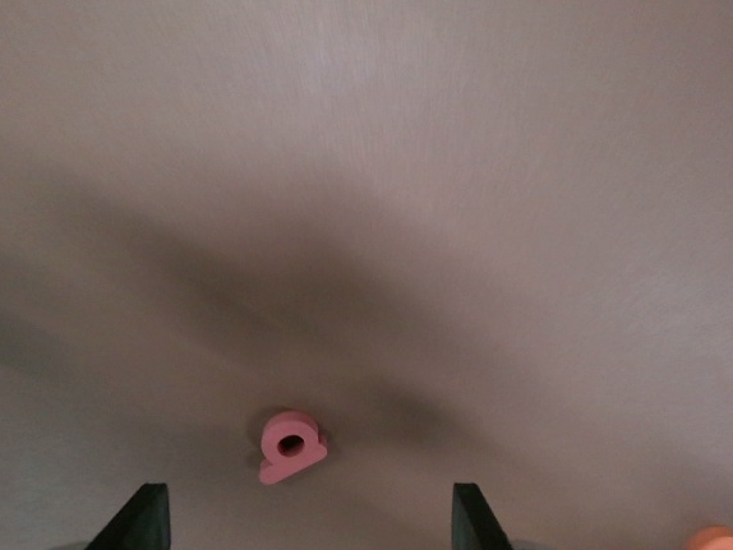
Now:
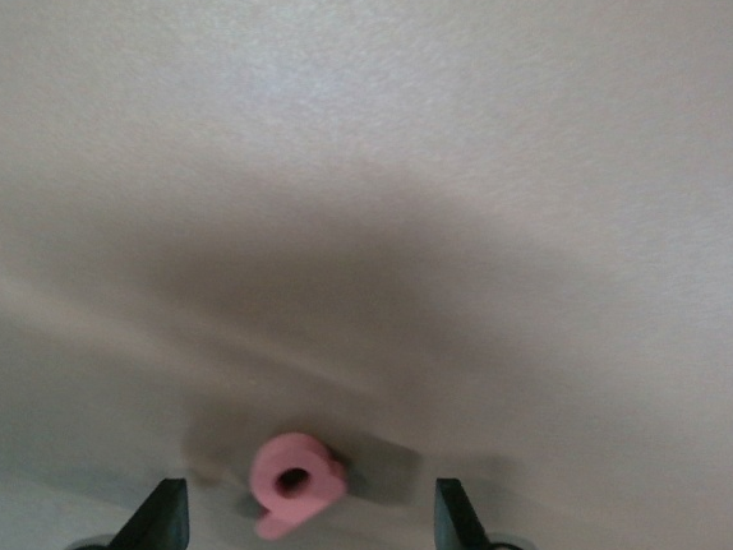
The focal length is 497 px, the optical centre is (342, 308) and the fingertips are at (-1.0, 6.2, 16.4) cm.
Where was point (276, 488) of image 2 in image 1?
[276, 448]
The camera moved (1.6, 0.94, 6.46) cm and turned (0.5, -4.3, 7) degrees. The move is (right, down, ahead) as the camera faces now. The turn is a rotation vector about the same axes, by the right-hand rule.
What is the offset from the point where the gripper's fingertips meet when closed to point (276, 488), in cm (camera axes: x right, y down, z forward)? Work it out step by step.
Same point in image 1: (276, 448)
Lens distortion: small
With the camera's turn undone = (276, 448) rotated by (-0.5, 4.3, -7) degrees = (331, 457)
Disparity in x = 331 - 276 = 55 px
Pixels from centre = 331 - 342 = -11 px
Depth = (focal length * move right - pixels from centre * move ahead) / disparity = (497 * 1.6 - (-11) * 6.46) / 55 = (795.2 - (-71.06)) / 55 = 866.26 / 55 = 15.8 cm
Right of the camera = (x - centre x) * depth / focal length = (276 - 342) * 15.8 / 497 = -2.1 cm
Down from the camera = (y - centre y) * depth / focal length = (488 - 308) * 15.8 / 497 = 5.7 cm
Offset = (right, down, depth) - fingertips = (-2.1, 5.7, 15.8) - (-1.0, 6.2, 16.4) = (-1.1, -0.5, -0.6) cm
Would closing now pinch that exact spot? yes
